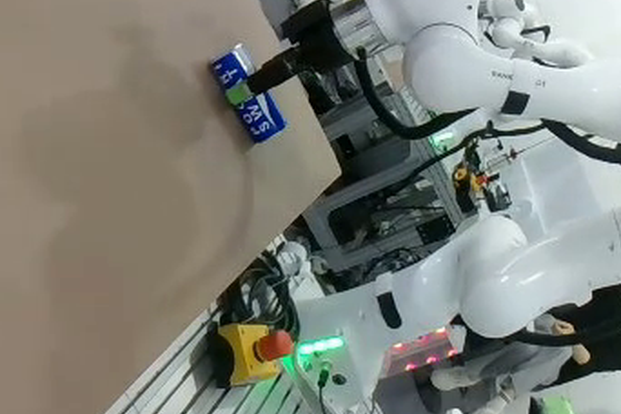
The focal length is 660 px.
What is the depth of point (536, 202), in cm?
276.9
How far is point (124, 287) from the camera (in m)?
0.579
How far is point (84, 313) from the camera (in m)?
0.524
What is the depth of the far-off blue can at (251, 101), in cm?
90.8
